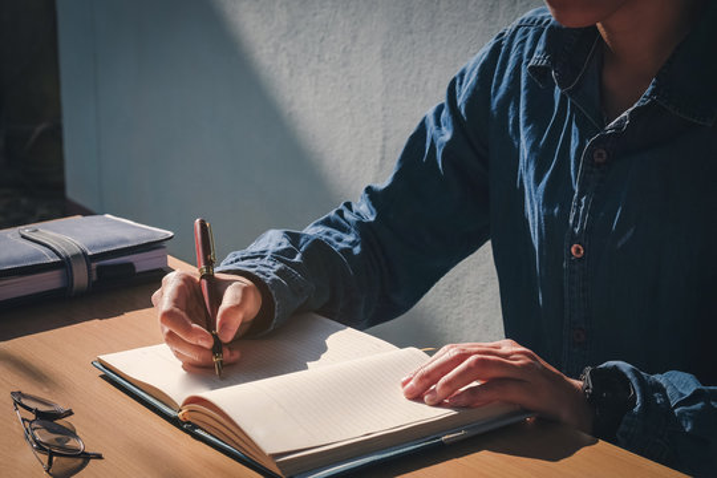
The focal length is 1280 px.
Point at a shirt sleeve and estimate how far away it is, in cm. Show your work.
Position in the image: (389, 222)
Edges: (275, 323), (495, 49)
Span in the image = sqrt((495 - 275)^2 + (323 - 49)^2) = 351 px
Actual span ≈ 37.0 cm
Depth = focal length * actual span / span in the image = 1280 * 37.0 / 351 = 134.9 cm
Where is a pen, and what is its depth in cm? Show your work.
Position in the image: (209, 286)
Edges: (199, 218), (219, 376)
Span in the image = sqrt((219 - 199)^2 + (376 - 218)^2) = 159 px
Actual span ≈ 14.4 cm
Depth = focal length * actual span / span in the image = 1280 * 14.4 / 159 = 115.9 cm
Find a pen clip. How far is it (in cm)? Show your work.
Position in the image: (211, 246)
Edges: (207, 222), (213, 266)
Span in the image = sqrt((213 - 207)^2 + (266 - 222)^2) = 44 px
Actual span ≈ 4.0 cm
Depth = focal length * actual span / span in the image = 1280 * 4.0 / 44 = 116.4 cm
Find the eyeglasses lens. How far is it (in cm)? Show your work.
Position in the image: (56, 437)
Edges: (31, 425), (82, 449)
Span in the image = sqrt((82 - 31)^2 + (449 - 425)^2) = 56 px
Actual span ≈ 4.3 cm
Depth = focal length * actual span / span in the image = 1280 * 4.3 / 56 = 98.3 cm
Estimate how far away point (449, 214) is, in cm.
136.7
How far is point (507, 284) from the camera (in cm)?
133.0
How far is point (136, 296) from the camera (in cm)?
127.9
